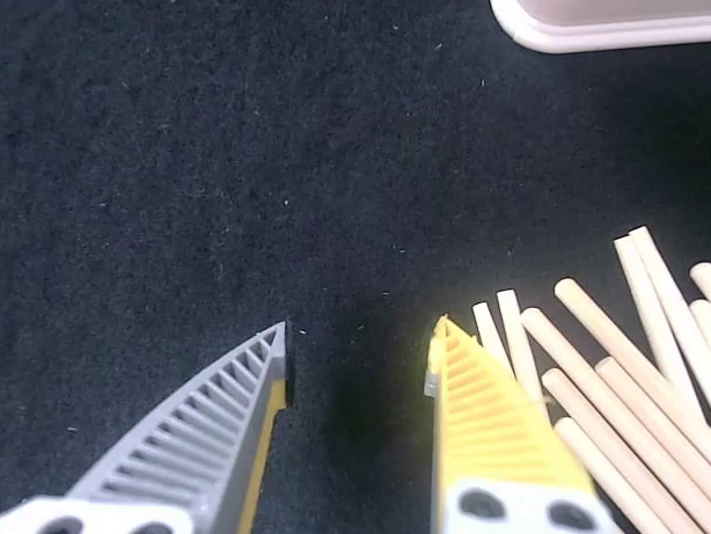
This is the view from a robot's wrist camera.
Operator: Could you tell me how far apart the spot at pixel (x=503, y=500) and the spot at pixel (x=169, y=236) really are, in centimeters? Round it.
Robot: Roughly 12 centimeters
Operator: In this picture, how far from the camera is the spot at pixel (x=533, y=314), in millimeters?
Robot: Roughly 141 millimeters
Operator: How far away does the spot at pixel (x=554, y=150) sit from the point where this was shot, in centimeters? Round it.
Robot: Roughly 15 centimeters
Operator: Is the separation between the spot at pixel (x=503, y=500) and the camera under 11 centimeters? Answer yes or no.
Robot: Yes
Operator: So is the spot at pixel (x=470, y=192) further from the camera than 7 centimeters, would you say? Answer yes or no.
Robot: Yes
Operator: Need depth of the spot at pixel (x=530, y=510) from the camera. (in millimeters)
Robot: Roughly 76 millimeters
